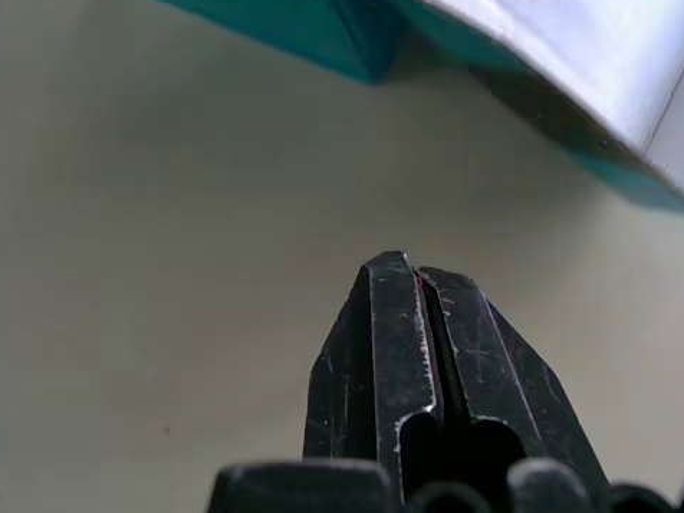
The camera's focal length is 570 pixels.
(1) Can you tell me whether the spot at pixel (234, 499) or the spot at pixel (367, 35) is closer to the camera?
Solution: The spot at pixel (234, 499) is the nearer one.
(2) Can you tell me whether the spot at pixel (490, 378) or the spot at pixel (404, 262) is closer to the camera?
Solution: The spot at pixel (490, 378) is the nearer one.
(3) I want to know how far the spot at pixel (457, 368) is from the camera. Answer in centimetres.
Solution: 6.6cm or so.
(4) What depth does the camera see the spot at pixel (523, 361) at? Answer in centimetres.
Solution: 7.0cm from the camera.
(5) How far apart are the spot at pixel (367, 35) and the spot at pixel (528, 358) in real space, point to point? Answer in centimetres.
Solution: Approximately 11.1cm.
(6) what's the real distance the spot at pixel (234, 499) to the spot at pixel (490, 378)
Answer in centimetres.
Solution: It's about 3.2cm.
(7) Please report the distance between the lens and the spot at pixel (528, 358). Answer in centimetres.
Solution: Roughly 7.1cm.
(8) Not the pixel distance, the real one: how far is the spot at pixel (523, 361) from the spot at pixel (404, 262)? Answer in centimetres.
Solution: ~2.4cm
